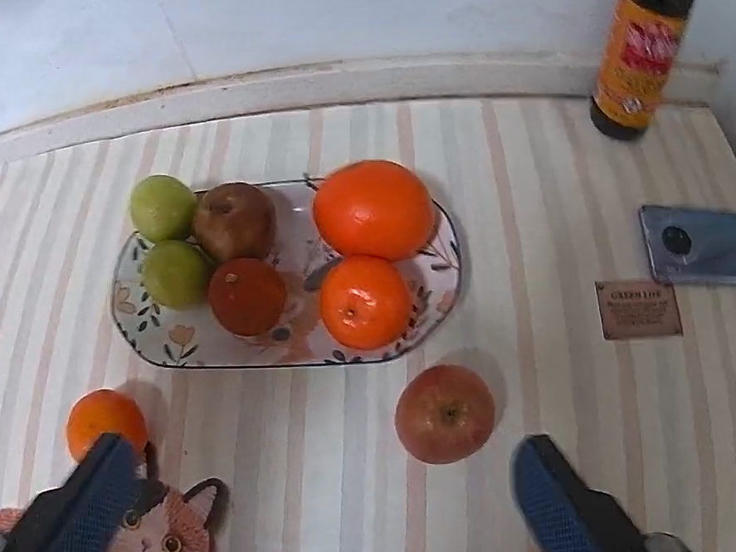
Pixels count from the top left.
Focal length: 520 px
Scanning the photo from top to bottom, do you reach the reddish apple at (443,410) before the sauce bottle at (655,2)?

no

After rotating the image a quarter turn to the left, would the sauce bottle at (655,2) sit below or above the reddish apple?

above

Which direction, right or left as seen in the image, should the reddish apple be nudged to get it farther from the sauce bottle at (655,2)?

left

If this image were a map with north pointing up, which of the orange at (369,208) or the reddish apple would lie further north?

the orange

